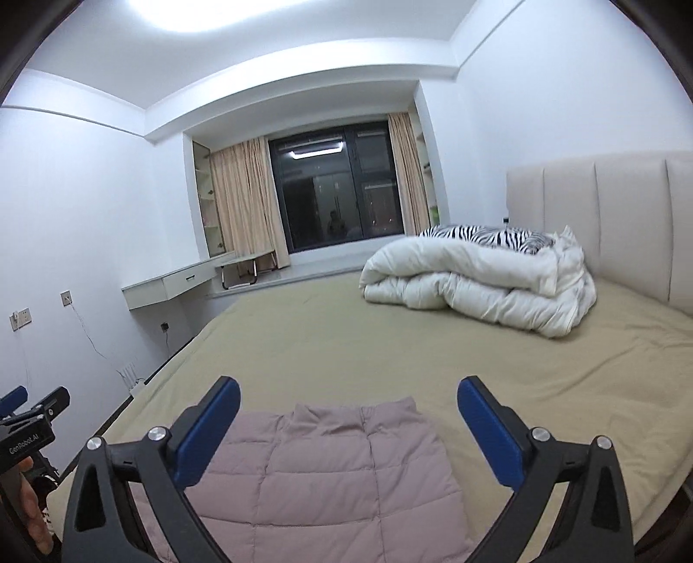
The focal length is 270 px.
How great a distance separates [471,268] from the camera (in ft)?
2.77

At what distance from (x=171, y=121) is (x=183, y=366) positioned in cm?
253.8

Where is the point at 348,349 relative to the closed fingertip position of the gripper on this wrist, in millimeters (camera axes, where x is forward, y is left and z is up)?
(676, -3, -113)

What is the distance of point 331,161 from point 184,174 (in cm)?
186.9

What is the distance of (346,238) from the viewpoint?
3.48 metres

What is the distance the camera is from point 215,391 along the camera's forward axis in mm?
100

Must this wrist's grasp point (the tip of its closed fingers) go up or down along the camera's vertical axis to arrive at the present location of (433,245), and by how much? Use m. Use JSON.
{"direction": "up", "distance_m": 0.252}

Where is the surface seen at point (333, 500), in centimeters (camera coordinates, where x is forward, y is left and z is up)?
(23.7, 1.5, -22.4)

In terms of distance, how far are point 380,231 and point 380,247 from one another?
0.23m

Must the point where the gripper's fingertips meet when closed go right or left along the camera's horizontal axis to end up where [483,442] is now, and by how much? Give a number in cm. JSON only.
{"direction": "right", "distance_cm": 5.6}

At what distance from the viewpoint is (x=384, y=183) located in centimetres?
328.7

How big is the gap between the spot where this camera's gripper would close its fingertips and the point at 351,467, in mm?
227

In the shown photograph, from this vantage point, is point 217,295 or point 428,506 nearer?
point 428,506

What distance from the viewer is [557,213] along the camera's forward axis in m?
1.17

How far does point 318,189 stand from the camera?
328.0cm

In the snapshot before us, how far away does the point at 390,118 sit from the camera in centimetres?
283.8

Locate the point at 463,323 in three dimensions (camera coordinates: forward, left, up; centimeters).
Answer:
(84.5, -39.9, -7.6)

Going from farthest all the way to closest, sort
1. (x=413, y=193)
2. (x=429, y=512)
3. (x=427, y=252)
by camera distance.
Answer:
(x=413, y=193), (x=427, y=252), (x=429, y=512)

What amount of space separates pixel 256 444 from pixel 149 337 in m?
2.34

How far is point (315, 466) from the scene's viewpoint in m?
0.28

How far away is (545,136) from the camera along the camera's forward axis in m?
1.22

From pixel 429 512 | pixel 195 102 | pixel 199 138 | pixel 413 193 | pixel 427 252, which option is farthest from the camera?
pixel 413 193

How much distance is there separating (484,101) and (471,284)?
2.17 metres

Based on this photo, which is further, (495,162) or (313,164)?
(313,164)

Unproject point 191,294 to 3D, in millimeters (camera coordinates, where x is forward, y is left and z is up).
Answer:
(2475, 1640, 70)

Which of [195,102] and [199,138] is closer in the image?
[195,102]

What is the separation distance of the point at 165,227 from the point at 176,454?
115.07 inches
